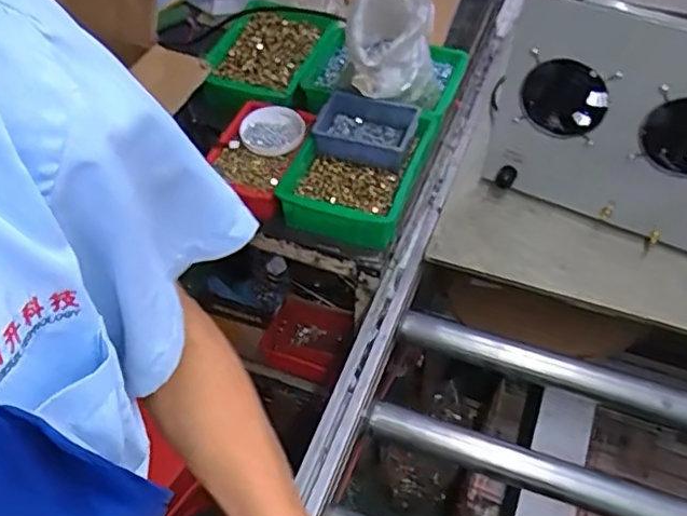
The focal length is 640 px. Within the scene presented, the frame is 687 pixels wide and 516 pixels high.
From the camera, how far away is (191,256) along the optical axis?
41.7 cm

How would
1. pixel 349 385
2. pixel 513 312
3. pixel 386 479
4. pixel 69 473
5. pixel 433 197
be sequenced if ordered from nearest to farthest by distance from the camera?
pixel 69 473
pixel 349 385
pixel 433 197
pixel 513 312
pixel 386 479

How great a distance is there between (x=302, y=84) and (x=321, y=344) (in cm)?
47.5

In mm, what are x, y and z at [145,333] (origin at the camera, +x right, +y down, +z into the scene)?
(-114, 43, 358)

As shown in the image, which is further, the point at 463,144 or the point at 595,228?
the point at 463,144

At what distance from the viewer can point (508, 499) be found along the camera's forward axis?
1.110 m

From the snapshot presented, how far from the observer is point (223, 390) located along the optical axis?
0.463 meters

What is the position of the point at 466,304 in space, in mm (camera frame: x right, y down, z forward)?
(230, 89, 1201)

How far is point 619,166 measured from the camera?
2.889 feet

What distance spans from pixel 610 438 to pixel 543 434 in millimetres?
232

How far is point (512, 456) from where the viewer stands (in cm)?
76.7

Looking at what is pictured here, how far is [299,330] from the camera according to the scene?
1.245 m

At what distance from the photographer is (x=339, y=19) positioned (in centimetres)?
114.0

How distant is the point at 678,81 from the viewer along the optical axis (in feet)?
2.502

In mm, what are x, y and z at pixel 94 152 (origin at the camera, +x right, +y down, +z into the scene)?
(-102, -43, 261)

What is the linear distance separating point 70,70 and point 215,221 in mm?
151

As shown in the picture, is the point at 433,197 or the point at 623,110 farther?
the point at 433,197

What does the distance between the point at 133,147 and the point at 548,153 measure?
2.429 feet

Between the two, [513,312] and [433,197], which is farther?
[513,312]

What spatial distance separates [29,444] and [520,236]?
31.32 inches

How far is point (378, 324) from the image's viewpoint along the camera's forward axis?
2.843 ft

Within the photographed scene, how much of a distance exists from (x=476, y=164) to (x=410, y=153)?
10.8cm

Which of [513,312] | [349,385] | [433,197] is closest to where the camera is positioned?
[349,385]
